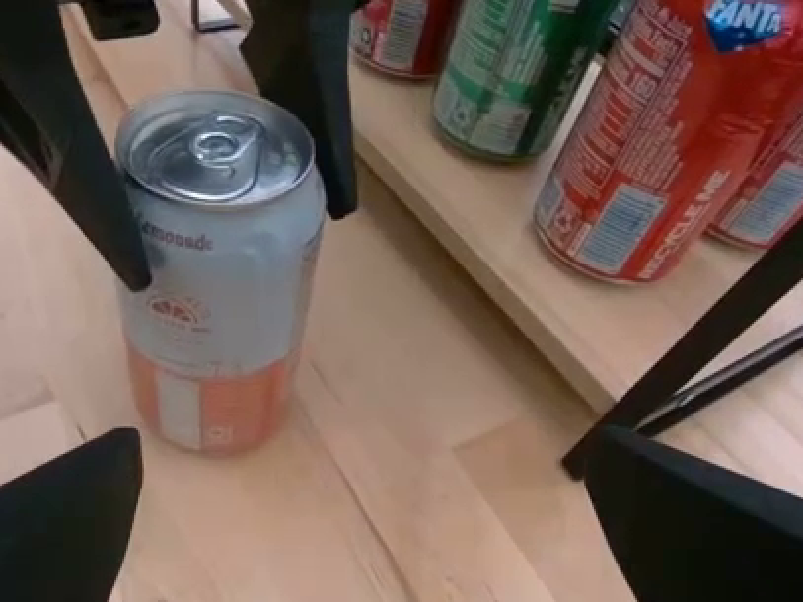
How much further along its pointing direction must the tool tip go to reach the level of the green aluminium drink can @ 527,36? 0.197 m
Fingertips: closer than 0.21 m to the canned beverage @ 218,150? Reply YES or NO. YES
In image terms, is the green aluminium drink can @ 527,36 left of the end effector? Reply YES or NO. NO
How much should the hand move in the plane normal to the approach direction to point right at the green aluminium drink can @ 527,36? 0.079 m right, 0.081 m up
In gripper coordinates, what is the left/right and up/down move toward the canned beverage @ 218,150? 0.036 m left, 0.043 m up
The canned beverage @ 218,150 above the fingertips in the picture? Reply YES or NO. YES
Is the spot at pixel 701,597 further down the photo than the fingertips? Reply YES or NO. YES
